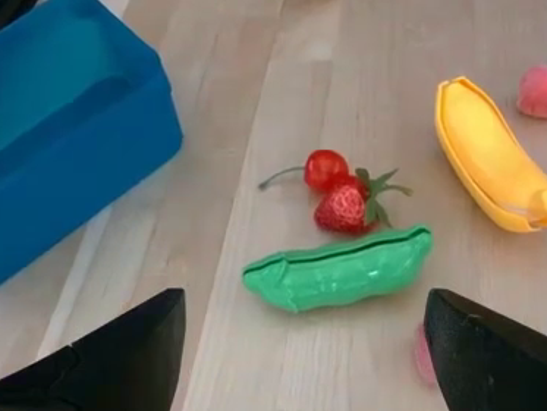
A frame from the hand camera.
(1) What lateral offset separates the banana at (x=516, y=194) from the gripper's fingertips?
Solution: Right 10.5 cm
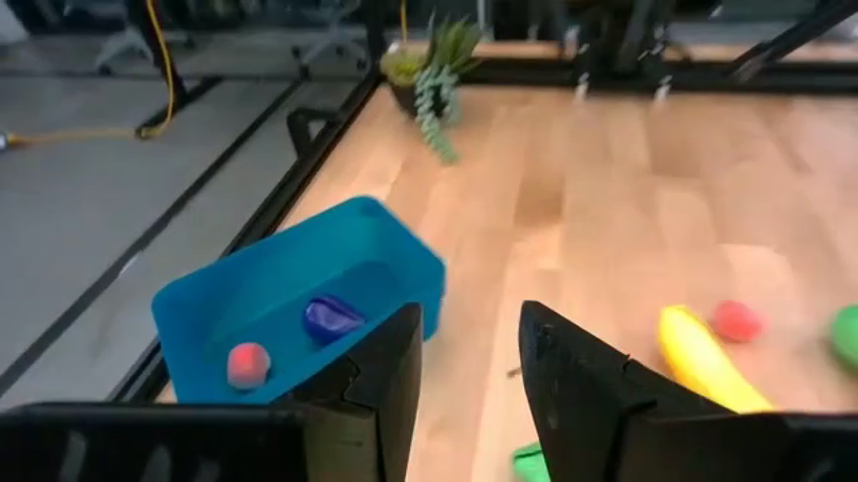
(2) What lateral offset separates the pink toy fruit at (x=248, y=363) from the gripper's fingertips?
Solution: Left 14.1 cm
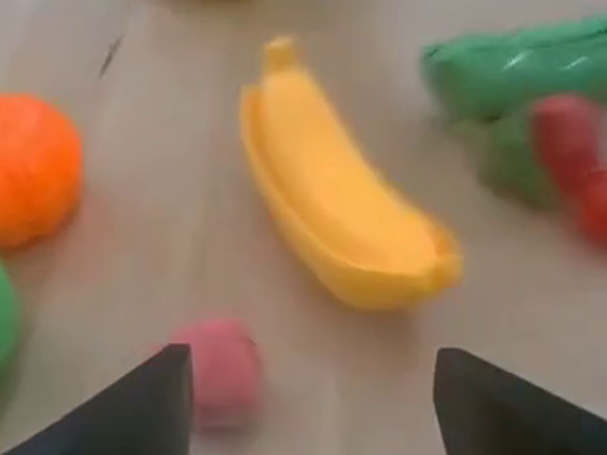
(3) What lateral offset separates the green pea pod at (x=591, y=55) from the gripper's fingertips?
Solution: Right 10.6 cm
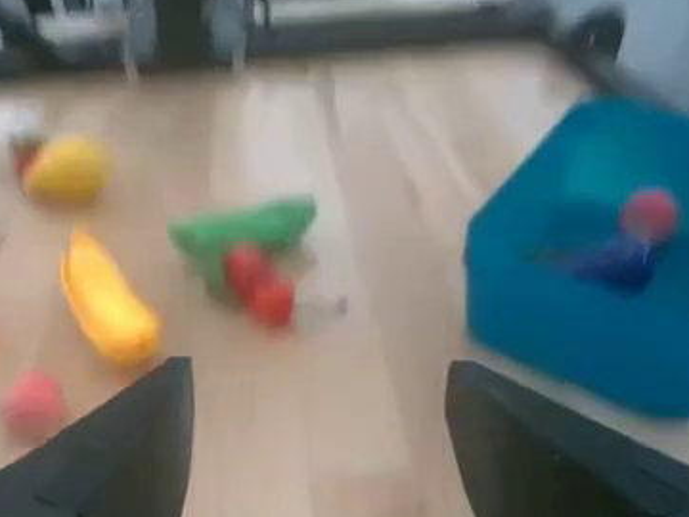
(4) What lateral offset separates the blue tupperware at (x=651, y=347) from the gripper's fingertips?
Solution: Right 15.5 cm
